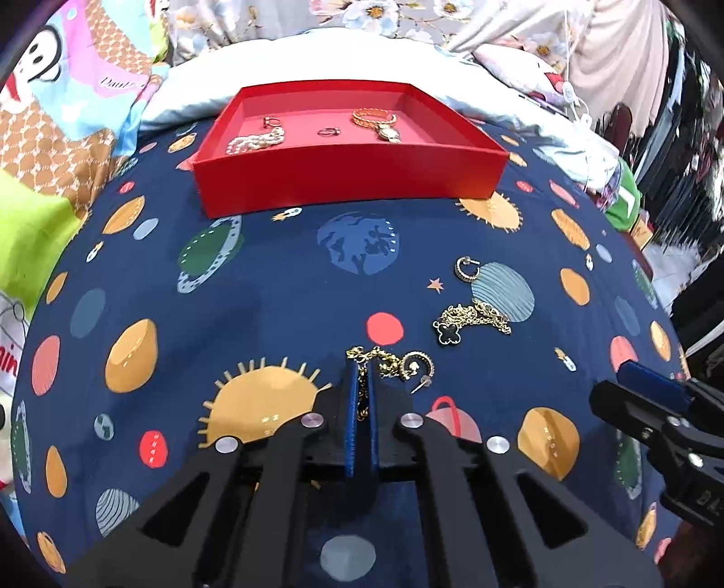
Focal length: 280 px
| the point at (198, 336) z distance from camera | 13.1 cm |
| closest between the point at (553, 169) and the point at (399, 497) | the point at (399, 497) |
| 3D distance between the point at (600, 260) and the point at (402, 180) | 22.5 cm |
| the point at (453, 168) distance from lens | 19.2 cm |
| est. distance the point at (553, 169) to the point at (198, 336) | 48.7 cm |
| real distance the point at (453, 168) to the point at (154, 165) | 32.8 cm |
